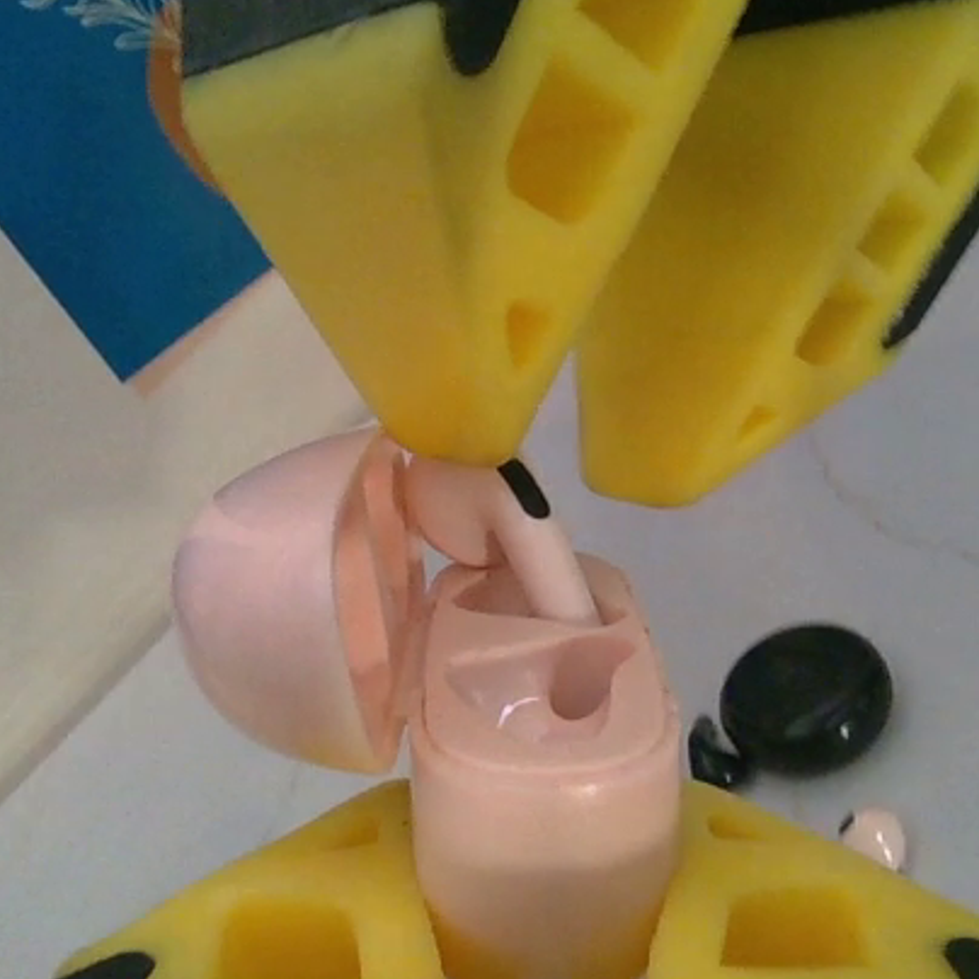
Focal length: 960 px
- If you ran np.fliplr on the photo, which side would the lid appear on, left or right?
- Right
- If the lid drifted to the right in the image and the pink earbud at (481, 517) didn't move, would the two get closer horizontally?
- Yes
